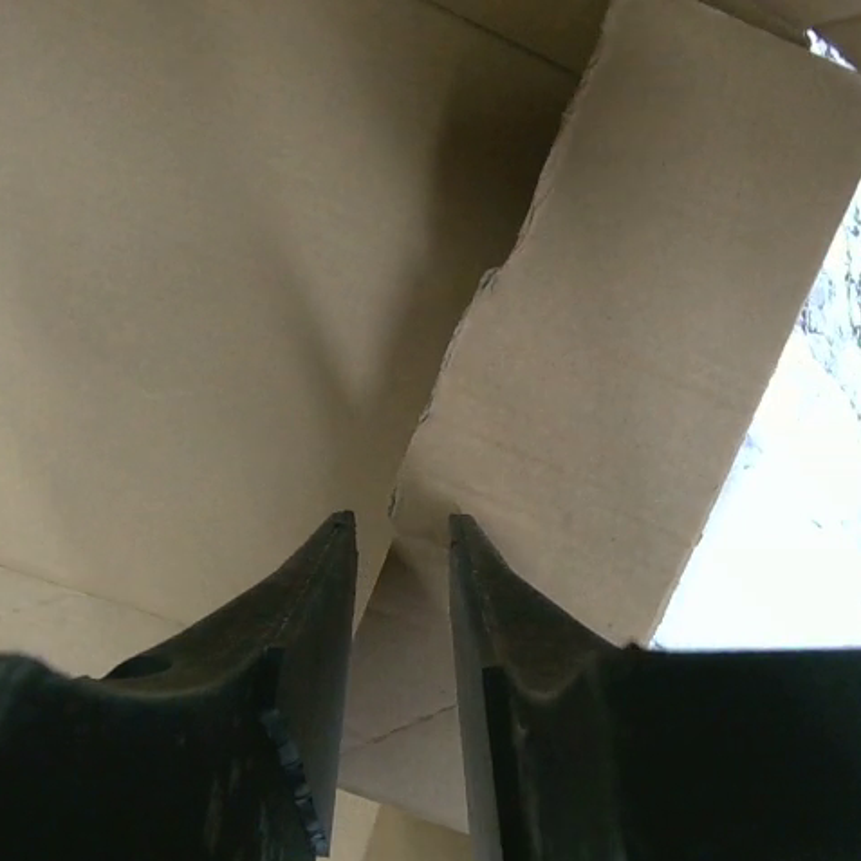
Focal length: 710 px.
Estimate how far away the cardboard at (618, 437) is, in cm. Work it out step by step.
Physical size ≈ 6.3 cm
Opposite edges: (445, 359), (720, 483)
Size in pixels = sqrt((720 - 445)^2 + (483 - 359)^2) = 302 px
Depth = focal length * physical size / size in pixels = 710 * 6.3 / 302 = 14.8 cm
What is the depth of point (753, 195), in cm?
13.9
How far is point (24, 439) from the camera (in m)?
0.19
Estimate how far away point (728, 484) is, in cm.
22.7
